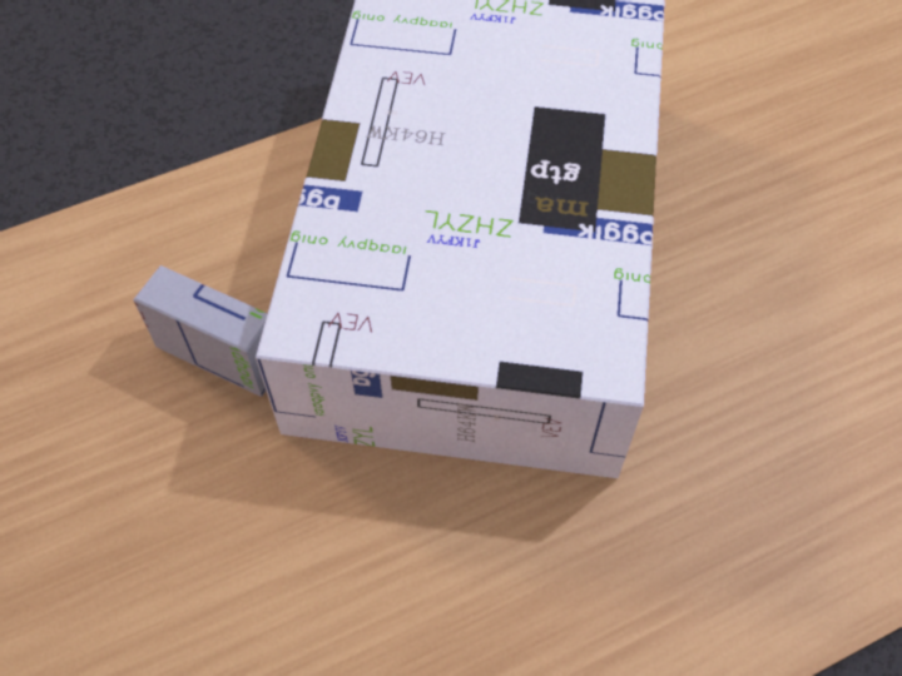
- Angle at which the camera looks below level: 59 deg
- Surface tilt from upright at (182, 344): 0 deg
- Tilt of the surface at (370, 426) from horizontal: 90 deg
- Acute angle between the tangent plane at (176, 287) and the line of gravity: 90 deg
